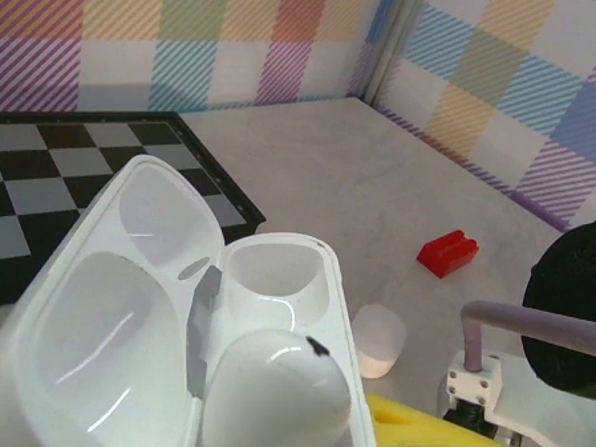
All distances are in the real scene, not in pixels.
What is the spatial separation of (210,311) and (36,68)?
51.1cm

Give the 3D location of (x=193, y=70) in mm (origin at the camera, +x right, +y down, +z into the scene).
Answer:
(-128, -186, 631)

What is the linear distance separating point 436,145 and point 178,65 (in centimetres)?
45.2

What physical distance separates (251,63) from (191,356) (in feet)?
2.206

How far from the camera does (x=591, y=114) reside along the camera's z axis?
0.706m

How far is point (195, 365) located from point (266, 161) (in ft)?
1.758

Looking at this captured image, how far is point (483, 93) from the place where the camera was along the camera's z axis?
31.36 inches

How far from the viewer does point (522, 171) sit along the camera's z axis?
0.782 m

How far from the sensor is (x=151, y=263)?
71 millimetres

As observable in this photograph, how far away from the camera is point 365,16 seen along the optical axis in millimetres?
811

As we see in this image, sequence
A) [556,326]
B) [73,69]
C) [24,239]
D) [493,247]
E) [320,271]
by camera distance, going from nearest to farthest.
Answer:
[320,271] < [556,326] < [24,239] < [73,69] < [493,247]

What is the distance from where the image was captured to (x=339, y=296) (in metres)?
0.078

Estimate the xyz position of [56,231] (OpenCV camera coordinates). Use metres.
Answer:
(-0.160, 0.005, 0.337)

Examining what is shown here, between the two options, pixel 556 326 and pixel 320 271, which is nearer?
pixel 320 271

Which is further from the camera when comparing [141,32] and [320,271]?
[141,32]

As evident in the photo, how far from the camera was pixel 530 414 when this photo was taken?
238mm

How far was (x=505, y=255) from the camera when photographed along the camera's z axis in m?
0.590

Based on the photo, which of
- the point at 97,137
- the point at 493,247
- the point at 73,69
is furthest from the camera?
the point at 493,247

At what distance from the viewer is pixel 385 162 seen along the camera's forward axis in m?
0.688

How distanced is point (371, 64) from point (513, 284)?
483 mm

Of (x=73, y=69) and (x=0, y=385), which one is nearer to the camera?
(x=0, y=385)

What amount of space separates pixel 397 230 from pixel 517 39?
388mm

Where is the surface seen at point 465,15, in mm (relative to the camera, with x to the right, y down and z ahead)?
(251, -313, 789)
